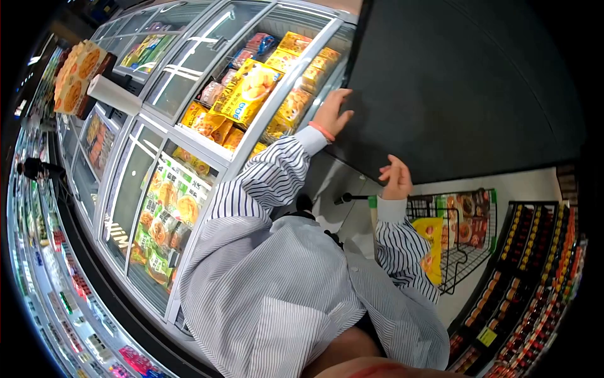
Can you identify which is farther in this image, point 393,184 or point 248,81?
point 248,81

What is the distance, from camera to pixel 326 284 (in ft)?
0.71

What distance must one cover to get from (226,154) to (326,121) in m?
0.35

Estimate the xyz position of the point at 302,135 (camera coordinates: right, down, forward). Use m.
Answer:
(0.009, -0.114, 0.402)

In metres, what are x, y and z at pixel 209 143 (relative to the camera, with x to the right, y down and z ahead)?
(-0.295, -0.149, 0.584)

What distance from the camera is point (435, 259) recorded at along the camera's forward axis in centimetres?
57.3

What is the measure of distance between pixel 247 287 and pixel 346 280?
0.14m

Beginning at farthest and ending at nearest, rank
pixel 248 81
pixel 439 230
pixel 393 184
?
pixel 248 81, pixel 439 230, pixel 393 184

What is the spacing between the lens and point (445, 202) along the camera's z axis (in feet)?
2.95

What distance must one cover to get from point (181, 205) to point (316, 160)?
994 millimetres

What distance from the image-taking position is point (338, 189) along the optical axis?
4.575 feet

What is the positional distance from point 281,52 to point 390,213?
1.00 meters

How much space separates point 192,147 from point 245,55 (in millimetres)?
764

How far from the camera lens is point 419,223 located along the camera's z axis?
620mm

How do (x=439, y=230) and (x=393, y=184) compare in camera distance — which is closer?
(x=393, y=184)

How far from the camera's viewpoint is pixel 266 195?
412 millimetres

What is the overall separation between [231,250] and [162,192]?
79.1 cm

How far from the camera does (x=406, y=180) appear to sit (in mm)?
350

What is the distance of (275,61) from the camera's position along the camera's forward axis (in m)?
0.88

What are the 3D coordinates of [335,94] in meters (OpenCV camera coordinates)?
(0.080, -0.207, 0.384)

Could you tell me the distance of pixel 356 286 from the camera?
23.4 cm

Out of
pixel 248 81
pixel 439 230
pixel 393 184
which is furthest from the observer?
pixel 248 81
